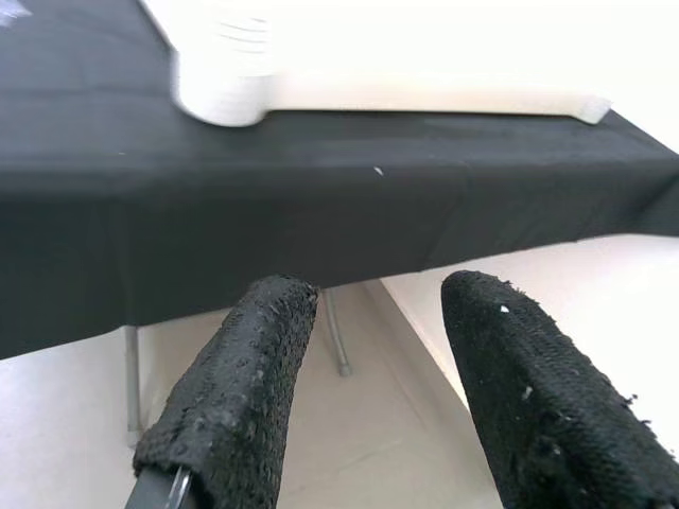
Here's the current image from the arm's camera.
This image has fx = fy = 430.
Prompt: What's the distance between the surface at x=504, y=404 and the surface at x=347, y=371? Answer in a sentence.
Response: The Euclidean distance from the surface at x=504, y=404 to the surface at x=347, y=371 measures 0.982 meters.

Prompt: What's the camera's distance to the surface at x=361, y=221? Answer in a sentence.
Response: From the lens, the surface at x=361, y=221 is about 0.325 meters away.

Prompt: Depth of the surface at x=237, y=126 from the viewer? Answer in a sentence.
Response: The camera is separated from the surface at x=237, y=126 by 0.274 meters.

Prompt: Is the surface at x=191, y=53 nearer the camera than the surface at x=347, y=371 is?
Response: Yes

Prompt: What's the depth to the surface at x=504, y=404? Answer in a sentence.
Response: Judging by eye, the surface at x=504, y=404 is 0.070 meters from the camera.

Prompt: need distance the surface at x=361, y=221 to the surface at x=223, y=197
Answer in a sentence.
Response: Taking depth into account, the surface at x=361, y=221 and the surface at x=223, y=197 are 0.109 meters apart.

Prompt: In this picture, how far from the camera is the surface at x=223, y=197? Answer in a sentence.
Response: From the lens, the surface at x=223, y=197 is about 0.256 meters away.

